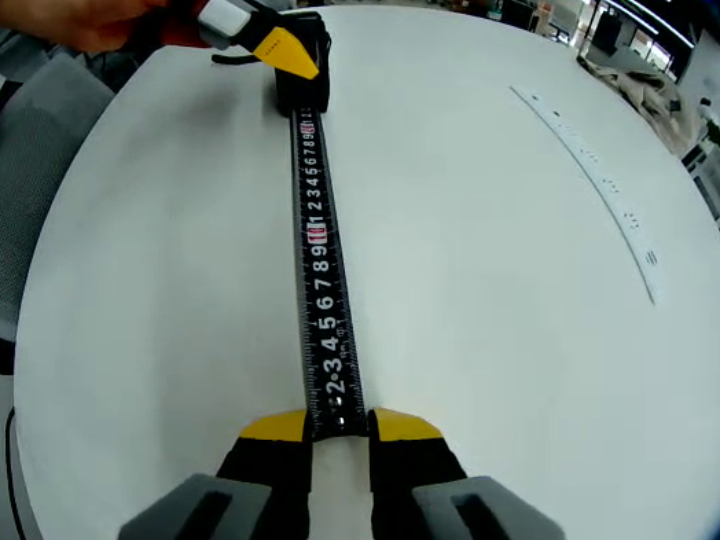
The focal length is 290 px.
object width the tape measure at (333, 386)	24 millimetres
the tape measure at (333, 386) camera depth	114 millimetres
